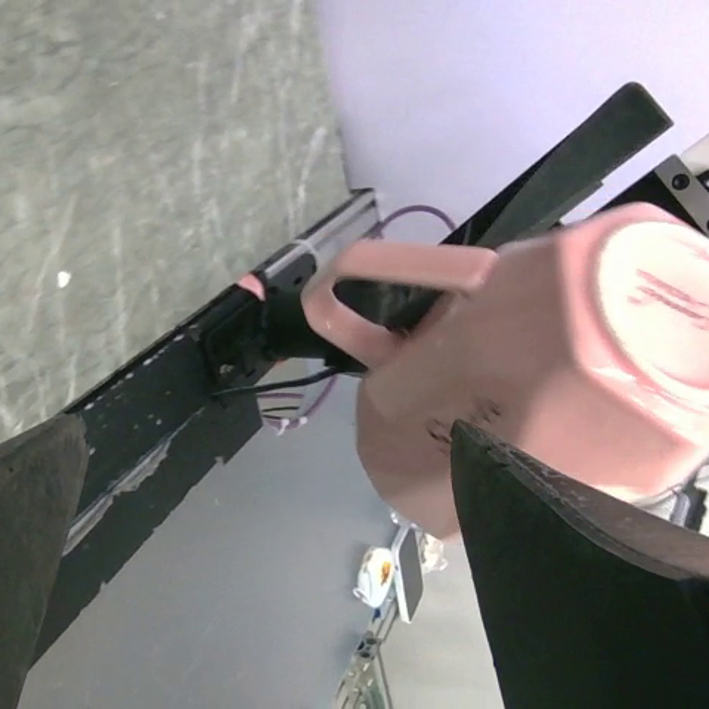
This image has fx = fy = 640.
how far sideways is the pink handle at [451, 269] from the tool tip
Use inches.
right by 1.9
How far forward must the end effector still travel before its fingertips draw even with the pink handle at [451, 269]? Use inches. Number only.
1.8
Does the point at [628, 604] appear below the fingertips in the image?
yes
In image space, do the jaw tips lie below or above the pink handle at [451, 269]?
below
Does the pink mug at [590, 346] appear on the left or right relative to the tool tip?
right
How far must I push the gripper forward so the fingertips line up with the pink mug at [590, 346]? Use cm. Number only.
1.0
